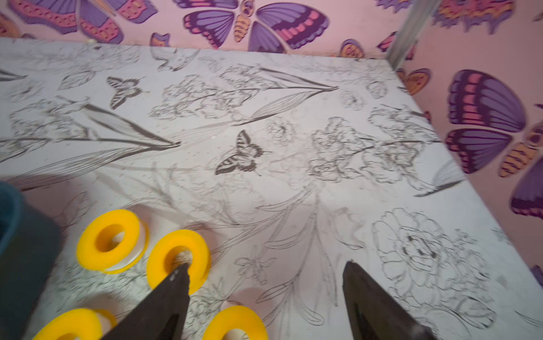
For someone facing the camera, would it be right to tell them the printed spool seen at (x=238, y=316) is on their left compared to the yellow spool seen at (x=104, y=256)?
yes
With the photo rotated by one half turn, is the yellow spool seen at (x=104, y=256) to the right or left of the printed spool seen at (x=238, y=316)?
right
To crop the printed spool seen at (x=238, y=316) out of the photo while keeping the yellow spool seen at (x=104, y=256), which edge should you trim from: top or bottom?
bottom
